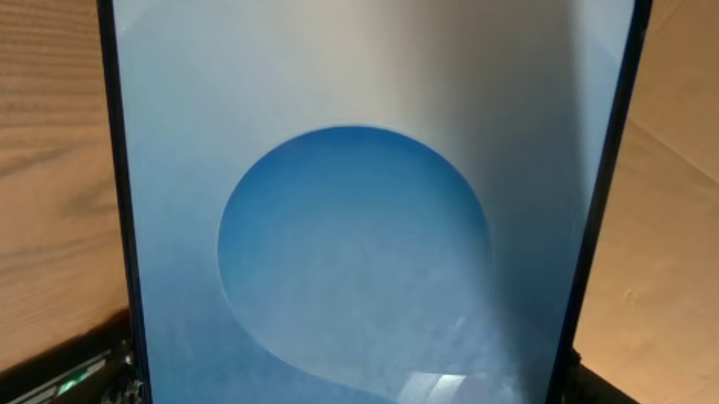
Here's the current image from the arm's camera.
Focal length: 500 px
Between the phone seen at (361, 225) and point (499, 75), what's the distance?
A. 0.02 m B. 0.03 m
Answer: B.
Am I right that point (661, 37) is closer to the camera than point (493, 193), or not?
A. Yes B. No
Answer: B.
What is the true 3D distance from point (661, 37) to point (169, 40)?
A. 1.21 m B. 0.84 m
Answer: B.
